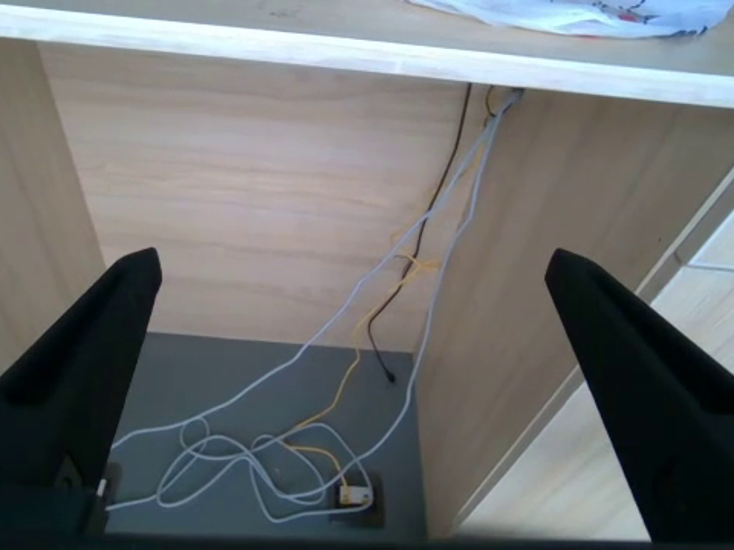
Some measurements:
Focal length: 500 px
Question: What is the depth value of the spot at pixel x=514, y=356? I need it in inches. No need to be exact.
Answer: 29

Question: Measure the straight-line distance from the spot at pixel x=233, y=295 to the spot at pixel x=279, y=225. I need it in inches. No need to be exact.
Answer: 10

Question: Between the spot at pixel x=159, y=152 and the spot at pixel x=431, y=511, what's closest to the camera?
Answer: spot at pixel x=159, y=152

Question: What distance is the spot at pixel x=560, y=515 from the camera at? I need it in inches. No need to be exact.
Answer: 33

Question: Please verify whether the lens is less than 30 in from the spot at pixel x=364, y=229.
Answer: nope

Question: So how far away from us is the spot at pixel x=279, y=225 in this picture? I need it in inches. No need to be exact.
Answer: 41

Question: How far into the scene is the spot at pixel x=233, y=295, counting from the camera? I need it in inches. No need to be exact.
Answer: 47

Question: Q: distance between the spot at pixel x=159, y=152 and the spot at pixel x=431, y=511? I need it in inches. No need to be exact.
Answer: 35

